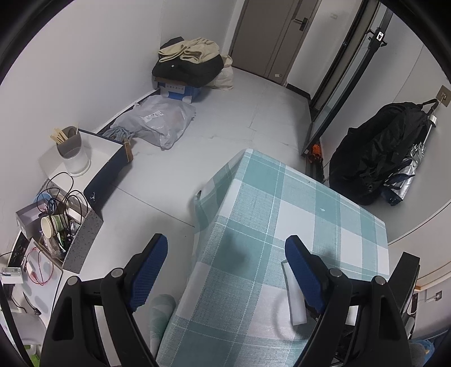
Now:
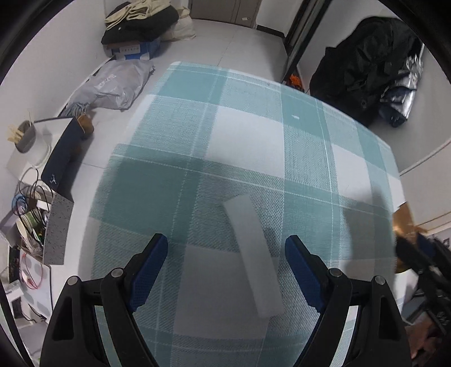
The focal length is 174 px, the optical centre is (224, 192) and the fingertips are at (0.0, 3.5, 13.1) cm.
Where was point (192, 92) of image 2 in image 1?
[264, 184]
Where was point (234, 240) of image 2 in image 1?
[286, 283]
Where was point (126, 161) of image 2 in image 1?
[227, 231]
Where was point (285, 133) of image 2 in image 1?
[315, 222]
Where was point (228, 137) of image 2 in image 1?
[285, 224]
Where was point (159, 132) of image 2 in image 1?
[247, 213]
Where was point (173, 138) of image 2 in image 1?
[256, 220]
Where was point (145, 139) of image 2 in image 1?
[239, 217]
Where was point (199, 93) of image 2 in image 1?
[268, 186]
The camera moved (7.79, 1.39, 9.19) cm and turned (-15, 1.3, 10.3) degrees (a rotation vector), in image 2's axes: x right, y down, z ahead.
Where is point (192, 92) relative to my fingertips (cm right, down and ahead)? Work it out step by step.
Match in image 1: (264, 184)
Lens distortion: too large to triangulate
Depth: about 15.2 cm
Right of the camera: about -3.3 cm
Down from the camera: about -10.1 cm
From the fingertips = (right, down, depth) - fingertips = (-3.3, -10.1, 15.2) - (0.0, 3.5, 13.1) = (-3.3, -13.6, 2.1) cm
Between the fingers? no
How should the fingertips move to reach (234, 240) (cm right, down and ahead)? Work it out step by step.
Match in image 1: (286, 283)
Lens distortion: too large to triangulate
Depth: about 11.5 cm
Right of the camera = (x - centre x) * depth / focal length = (234 - 224) * 11.5 / 174 = 0.7 cm
Down from the camera = (y - centre y) * depth / focal length = (240 - 192) * 11.5 / 174 = 3.2 cm
From the fingertips = (right, down, depth) - fingertips = (0.7, 3.2, 11.5) - (0.0, 3.5, 13.1) = (0.7, -0.3, -1.6) cm
Between the fingers? yes
